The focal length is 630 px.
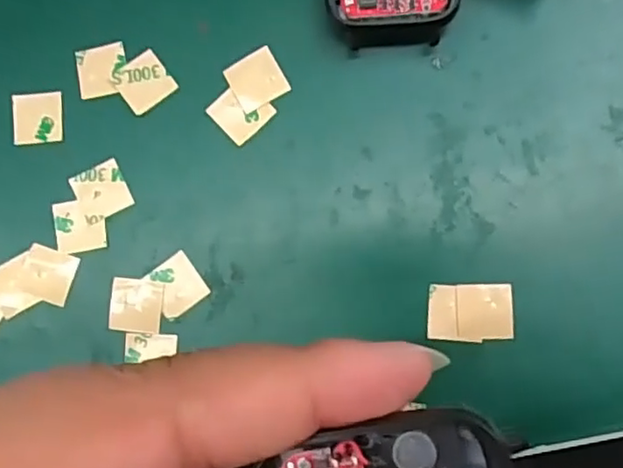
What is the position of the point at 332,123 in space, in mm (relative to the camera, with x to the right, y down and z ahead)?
(6, -32, 184)

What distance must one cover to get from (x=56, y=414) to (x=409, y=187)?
12.1 centimetres

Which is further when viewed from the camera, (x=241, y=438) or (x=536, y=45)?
(x=536, y=45)

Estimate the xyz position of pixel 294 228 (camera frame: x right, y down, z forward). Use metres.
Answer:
(-0.005, -0.002, 0.182)

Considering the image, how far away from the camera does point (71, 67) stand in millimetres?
191

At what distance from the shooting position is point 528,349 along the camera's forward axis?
17.4 centimetres

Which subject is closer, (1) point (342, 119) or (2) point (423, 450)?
(2) point (423, 450)

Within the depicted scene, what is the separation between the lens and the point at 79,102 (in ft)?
0.620

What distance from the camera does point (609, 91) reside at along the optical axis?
17.9 cm

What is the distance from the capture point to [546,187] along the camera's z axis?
17.8 cm

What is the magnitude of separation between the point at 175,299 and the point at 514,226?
0.100 metres

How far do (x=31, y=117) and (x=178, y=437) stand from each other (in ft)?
0.446

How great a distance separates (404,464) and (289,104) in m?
0.114

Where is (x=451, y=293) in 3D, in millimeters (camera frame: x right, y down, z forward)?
(39, 17, 178)

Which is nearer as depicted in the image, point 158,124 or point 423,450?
point 423,450

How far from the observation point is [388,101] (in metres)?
0.183

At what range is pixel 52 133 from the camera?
0.621 feet

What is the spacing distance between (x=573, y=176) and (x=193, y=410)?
0.133m

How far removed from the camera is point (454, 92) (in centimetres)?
18.2

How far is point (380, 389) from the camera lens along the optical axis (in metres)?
0.103

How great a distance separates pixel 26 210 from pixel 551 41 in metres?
0.162
